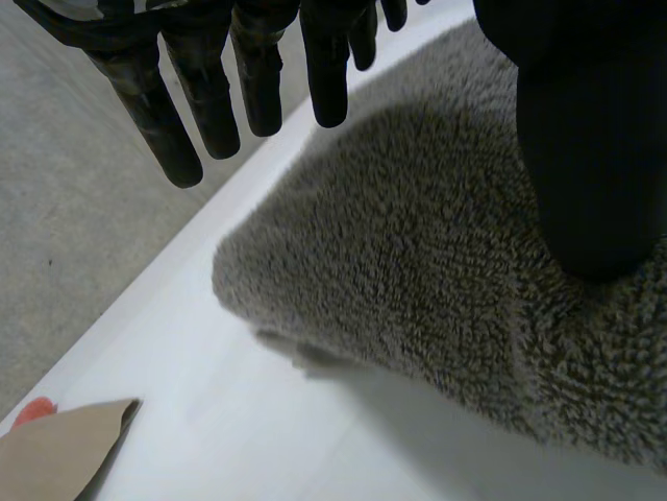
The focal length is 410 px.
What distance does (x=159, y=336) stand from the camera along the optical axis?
377mm

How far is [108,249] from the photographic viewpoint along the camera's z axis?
600mm

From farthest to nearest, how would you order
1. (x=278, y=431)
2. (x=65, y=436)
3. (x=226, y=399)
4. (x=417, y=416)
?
(x=65, y=436)
(x=226, y=399)
(x=278, y=431)
(x=417, y=416)

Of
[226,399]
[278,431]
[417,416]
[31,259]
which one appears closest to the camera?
[417,416]

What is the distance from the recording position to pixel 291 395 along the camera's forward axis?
20.8 centimetres

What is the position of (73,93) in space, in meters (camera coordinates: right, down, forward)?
(-0.352, -0.217, 0.547)

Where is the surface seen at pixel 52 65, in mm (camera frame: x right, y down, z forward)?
(-369, -247, 530)

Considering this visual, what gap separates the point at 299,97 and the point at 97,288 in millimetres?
444

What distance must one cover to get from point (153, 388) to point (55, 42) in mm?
491

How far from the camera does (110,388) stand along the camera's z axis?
367 millimetres

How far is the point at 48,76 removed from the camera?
531mm

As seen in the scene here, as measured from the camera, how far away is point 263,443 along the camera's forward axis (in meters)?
0.198

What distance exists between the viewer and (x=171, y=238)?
64.0 cm

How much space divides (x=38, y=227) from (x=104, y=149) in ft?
0.452

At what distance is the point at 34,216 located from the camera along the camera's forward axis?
54.8 cm

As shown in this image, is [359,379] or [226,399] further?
[226,399]

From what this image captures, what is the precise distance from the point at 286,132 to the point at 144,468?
499 millimetres

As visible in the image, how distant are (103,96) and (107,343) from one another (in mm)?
341

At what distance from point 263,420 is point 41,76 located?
56.5cm

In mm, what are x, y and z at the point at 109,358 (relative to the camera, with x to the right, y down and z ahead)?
(-237, 110, 429)

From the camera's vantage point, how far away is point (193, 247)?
0.518 m

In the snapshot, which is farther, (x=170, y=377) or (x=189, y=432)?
(x=170, y=377)

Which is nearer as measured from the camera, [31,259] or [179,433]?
[179,433]
